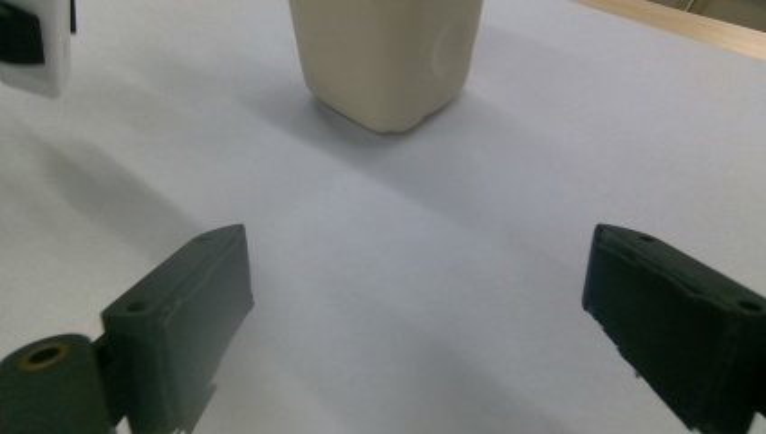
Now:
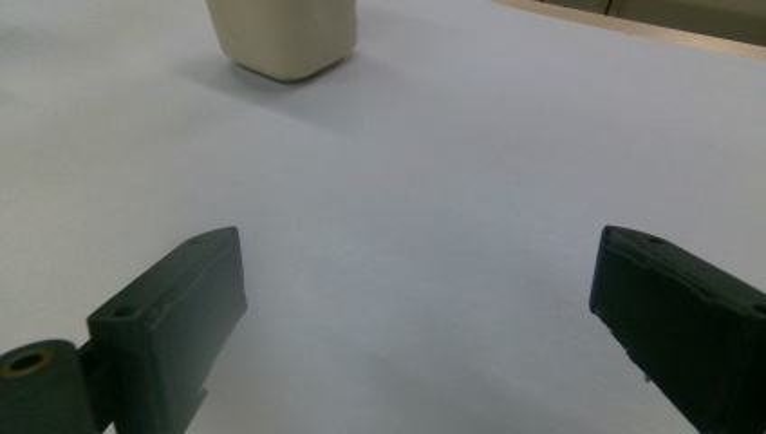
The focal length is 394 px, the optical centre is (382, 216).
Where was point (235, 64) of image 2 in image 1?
[319, 101]
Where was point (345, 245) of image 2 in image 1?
[479, 417]
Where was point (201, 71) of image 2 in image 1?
[278, 106]
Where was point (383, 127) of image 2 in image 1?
[506, 216]
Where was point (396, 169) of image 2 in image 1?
[530, 289]
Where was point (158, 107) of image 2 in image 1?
[232, 160]
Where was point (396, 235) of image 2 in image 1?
[543, 409]
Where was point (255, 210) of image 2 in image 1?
[361, 345]
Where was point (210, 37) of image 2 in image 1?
[285, 52]
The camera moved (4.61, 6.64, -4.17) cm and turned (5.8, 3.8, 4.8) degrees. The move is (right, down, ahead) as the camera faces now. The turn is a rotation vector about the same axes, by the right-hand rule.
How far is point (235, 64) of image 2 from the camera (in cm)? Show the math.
Same point in image 1: (319, 101)
Lens distortion: small
Without the rotation = (319, 101) rotated by (-5.8, -3.8, -4.8) degrees = (286, 149)
Disparity in y = 149 − 64 = 85 px
Pixels from centre = 149 − 216 = -67 px
Depth = (focal length × move down − pixels from centre × move ahead) ÷ disparity = (394 × 6.64 − (-67) × (-4.17)) ÷ 85 = (2616.16 − 279.39) ÷ 85 = 2336.77 ÷ 85 = 27.5 cm
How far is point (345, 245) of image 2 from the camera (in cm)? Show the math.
Same point in image 1: (479, 417)
Lens distortion: small
Without the rotation = (479, 417) rotated by (-5.8, -3.8, -4.8) degrees = (475, 458)
Disparity in y = 458 − 245 = 213 px
Pixels from centre = 458 − 216 = 242 px
Depth = (focal length × move down − pixels from centre × move ahead) ÷ disparity = (394 × 6.64 − 242 × (-4.17)) ÷ 213 = (2616.16 − (-1009.14)) ÷ 213 = 3625.3 ÷ 213 = 17.0 cm
